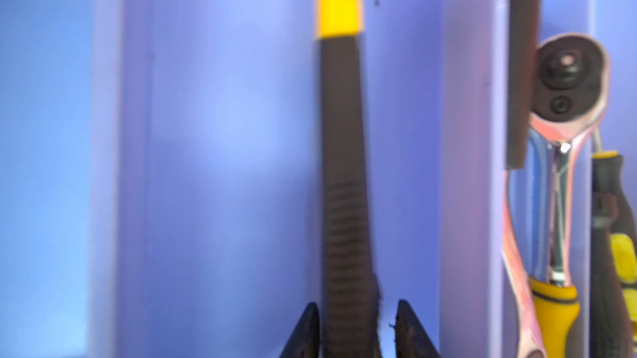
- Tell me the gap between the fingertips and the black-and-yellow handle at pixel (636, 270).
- 12.5 cm
